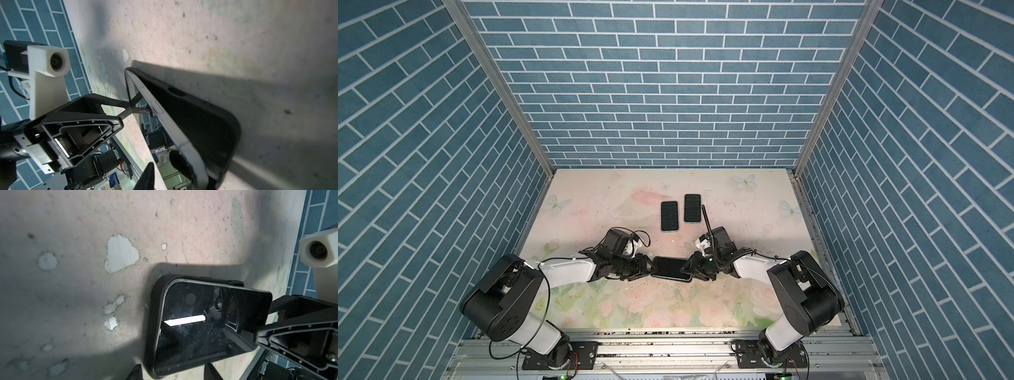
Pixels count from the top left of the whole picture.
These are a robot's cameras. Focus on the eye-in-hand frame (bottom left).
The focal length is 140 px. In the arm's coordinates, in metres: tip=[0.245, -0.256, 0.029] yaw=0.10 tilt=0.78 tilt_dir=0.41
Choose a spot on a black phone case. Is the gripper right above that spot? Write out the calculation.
Black phone case: at (151, 318)
Spot straight below the gripper: (162, 362)
Gap right in the image ≈ -0.004 m
Gap up in the image ≈ 0.032 m
Image right, in the arm's axes = (cos(yaw), sin(yaw)) = (cos(0.10), sin(0.10)) = (0.995, 0.100)
Image up, in the arm's axes = (-sin(yaw), cos(yaw)) = (-0.100, 0.995)
Move = gap right * image right + gap up * image up = -0.004 * (0.995, 0.100) + 0.032 * (-0.100, 0.995) = (-0.007, 0.031) m
New position = tip + move = (0.245, -0.256) + (-0.007, 0.031) = (0.238, -0.225) m
Length of the move = sqrt((-0.007)^2 + 0.031^2) = 0.032 m
Lined up (within 0.02 m)? 0.032 >= 0.02, so no
